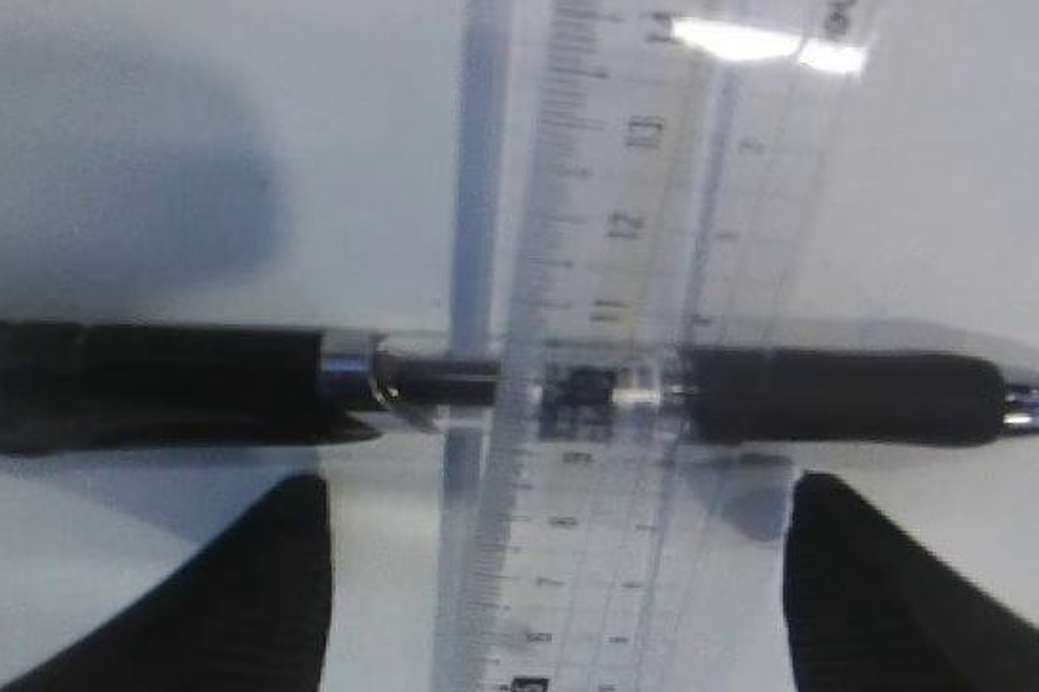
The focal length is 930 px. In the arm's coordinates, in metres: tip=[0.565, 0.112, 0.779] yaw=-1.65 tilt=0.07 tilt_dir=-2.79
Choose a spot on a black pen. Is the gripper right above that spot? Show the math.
Black pen: at (827, 399)
Spot straight below the gripper: (560, 540)
Offset right in the picture ≈ 0.031 m
Offset up in the picture ≈ 0.022 m
Picture right, in the arm's axes = (cos(yaw), sin(yaw)) = (cos(-1.65), sin(-1.65)) = (-0.079, -0.997)
Picture up, in the arm's axes = (-sin(yaw), cos(yaw)) = (0.997, -0.079)
Move = offset right × picture right + offset up × picture up = 0.031 × (-0.079, -0.997) + 0.022 × (0.997, -0.079) = (0.019, -0.033) m
Goal = tip + move = (0.565, 0.112) + (0.019, -0.033) = (0.584, 0.079) m
Length of the move = √(0.019² + (-0.033)²) = 0.038 m
Lined up (within 0.02 m)? 0.038 ≥ 0.02, so no
